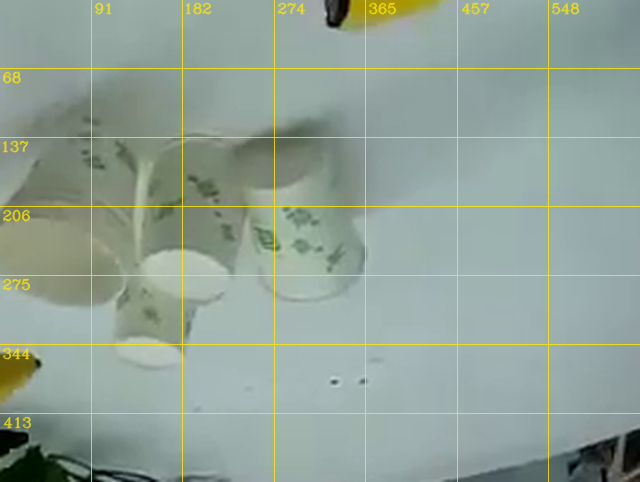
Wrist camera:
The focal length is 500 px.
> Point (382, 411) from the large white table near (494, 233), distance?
About 35.5 centimetres.
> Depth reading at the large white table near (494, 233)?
About 39.1 centimetres.
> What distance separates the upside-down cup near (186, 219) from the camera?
About 26.5 centimetres.
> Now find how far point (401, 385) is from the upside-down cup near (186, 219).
About 41.7 centimetres.
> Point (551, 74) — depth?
About 28.2 centimetres.
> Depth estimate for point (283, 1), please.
About 24.0 centimetres.
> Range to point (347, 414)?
About 66.0 centimetres.
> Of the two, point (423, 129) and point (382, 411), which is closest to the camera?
Point (423, 129).
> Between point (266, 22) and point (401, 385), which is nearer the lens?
Point (266, 22).
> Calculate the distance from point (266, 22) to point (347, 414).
About 54.2 centimetres.
